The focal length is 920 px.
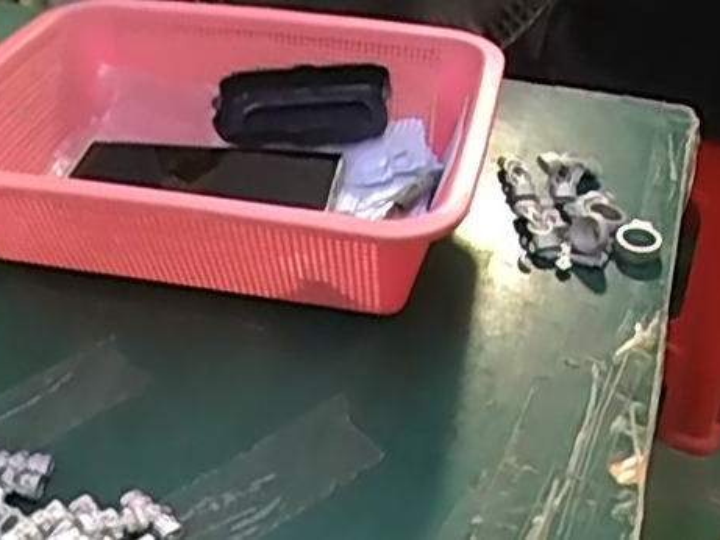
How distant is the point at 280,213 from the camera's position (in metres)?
0.422

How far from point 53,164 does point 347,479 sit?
295mm

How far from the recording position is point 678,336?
4.255ft

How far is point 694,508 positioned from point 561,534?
0.947m

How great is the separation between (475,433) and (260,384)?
0.353 ft

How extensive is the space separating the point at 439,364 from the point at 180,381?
0.129 meters

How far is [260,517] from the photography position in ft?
1.283

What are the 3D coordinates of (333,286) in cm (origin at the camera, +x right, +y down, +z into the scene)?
(-1.3, 0.8, 46.7)

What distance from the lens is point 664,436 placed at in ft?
4.405

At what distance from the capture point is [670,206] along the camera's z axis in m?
0.572

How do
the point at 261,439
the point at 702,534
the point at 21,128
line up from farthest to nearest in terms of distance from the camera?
the point at 702,534
the point at 21,128
the point at 261,439

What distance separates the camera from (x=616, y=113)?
646 millimetres

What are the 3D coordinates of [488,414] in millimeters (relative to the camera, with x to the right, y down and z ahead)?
(61, 69, 438)

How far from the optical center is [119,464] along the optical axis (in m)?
0.411

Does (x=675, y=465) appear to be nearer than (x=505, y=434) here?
No

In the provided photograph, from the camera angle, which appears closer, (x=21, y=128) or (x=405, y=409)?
(x=405, y=409)

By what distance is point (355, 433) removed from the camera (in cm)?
42.8

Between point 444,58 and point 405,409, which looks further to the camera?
point 444,58

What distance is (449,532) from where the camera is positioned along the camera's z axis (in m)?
0.387

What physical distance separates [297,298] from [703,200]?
80.2 cm

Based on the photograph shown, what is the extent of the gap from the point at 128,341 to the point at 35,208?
82 mm

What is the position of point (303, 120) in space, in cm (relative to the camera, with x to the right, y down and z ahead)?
(-3.5, -9.4, 57.8)

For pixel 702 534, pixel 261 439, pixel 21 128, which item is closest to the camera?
pixel 261 439
